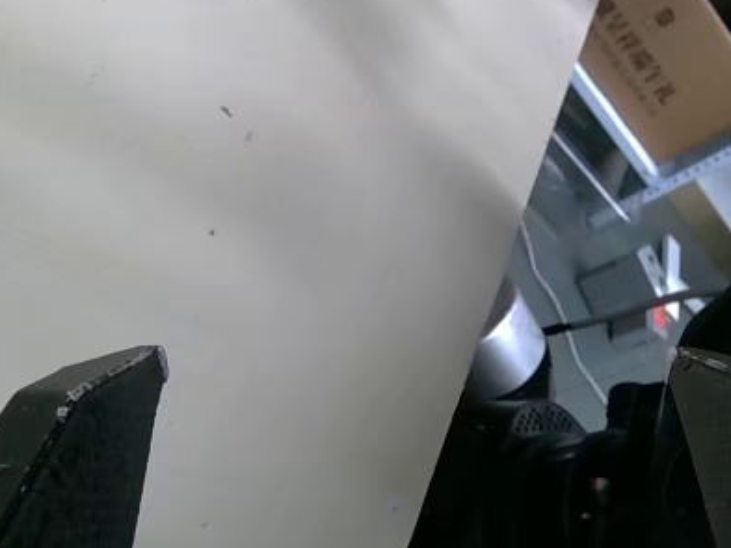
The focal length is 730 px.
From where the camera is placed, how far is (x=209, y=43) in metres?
0.181

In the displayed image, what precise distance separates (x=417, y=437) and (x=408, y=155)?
86mm

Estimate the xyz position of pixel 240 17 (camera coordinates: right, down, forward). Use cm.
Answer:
(-3.3, -6.7, 19.2)

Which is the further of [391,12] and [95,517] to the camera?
[391,12]

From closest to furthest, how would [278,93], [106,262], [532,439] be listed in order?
[106,262] < [278,93] < [532,439]

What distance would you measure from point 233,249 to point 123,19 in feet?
0.192

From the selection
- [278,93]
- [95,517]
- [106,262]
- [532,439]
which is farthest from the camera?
[532,439]

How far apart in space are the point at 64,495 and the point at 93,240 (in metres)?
0.079

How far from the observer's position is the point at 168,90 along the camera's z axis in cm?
16.6

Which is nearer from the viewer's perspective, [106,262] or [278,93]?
[106,262]

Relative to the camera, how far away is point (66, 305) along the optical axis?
0.424 ft

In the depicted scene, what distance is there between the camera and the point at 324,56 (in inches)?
8.23

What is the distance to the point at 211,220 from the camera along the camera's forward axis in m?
0.159

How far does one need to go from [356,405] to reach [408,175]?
7.7 centimetres

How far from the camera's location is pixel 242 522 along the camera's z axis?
134 millimetres

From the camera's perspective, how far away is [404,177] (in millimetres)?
213

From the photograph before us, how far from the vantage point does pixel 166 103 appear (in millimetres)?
164

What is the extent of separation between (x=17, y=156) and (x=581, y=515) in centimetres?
22.1

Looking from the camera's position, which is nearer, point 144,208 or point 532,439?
point 144,208

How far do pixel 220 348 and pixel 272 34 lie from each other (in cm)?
9.4

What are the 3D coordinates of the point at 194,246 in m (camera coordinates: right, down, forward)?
(-0.036, -0.006, 0.154)

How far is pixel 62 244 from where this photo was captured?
0.134m

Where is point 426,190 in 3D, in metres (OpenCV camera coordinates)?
(0.018, -0.024, 0.218)
